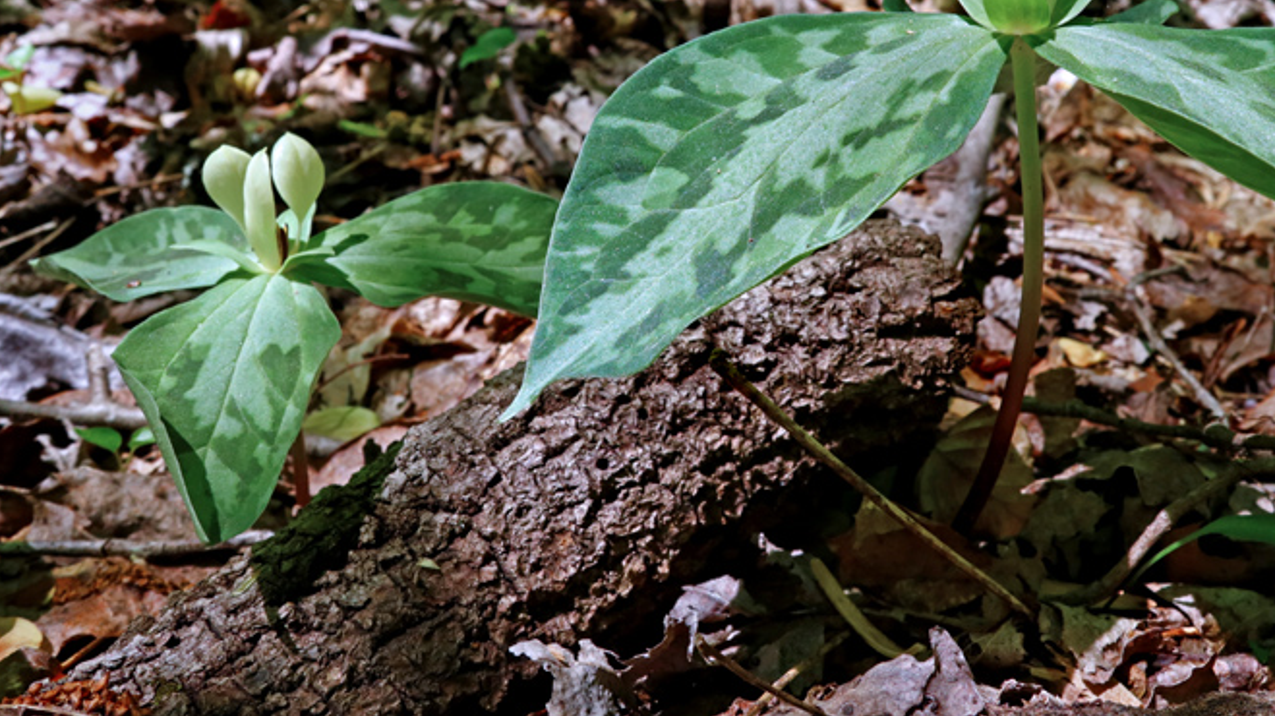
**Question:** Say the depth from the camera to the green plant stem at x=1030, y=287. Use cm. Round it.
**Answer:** About 32 centimetres.

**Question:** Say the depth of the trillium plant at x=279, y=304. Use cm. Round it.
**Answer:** About 34 centimetres.

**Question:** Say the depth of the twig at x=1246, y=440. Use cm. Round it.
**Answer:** About 37 centimetres.

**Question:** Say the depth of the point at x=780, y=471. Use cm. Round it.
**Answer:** About 34 centimetres.

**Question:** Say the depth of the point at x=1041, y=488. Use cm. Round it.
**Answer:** About 38 centimetres.

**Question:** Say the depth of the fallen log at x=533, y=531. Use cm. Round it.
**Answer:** About 32 centimetres.

